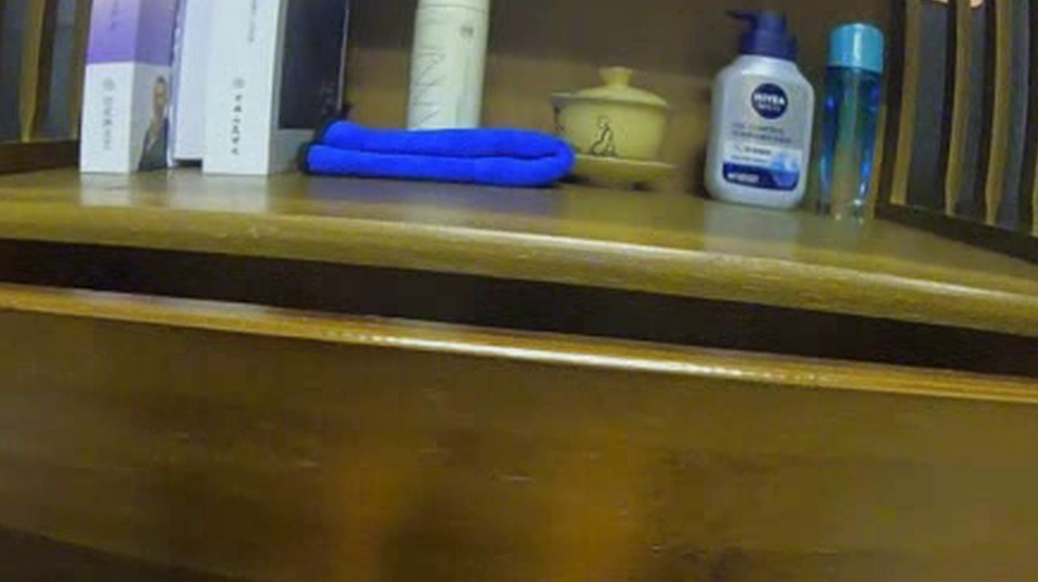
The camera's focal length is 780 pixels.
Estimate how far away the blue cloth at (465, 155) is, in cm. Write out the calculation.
Physical size ≈ 13.2 cm
Edge pixels: (309, 149), (571, 160)
Apparent size = √((571 - 309)² + (160 - 149)²) = 262 px
Distance = focal length · physical size / apparent size = 780 · 13.2 / 262 = 39.3 cm
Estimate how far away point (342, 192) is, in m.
0.290
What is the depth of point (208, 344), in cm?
12.8
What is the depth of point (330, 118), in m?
0.462
